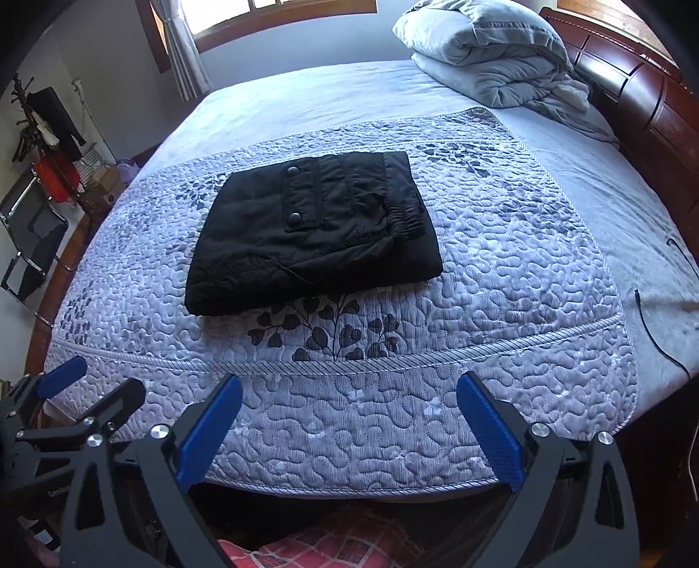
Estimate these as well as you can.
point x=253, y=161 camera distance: 22.9 inches
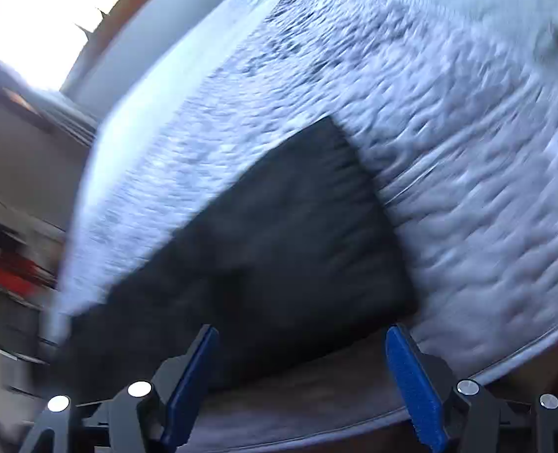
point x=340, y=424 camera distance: 7.0 inches
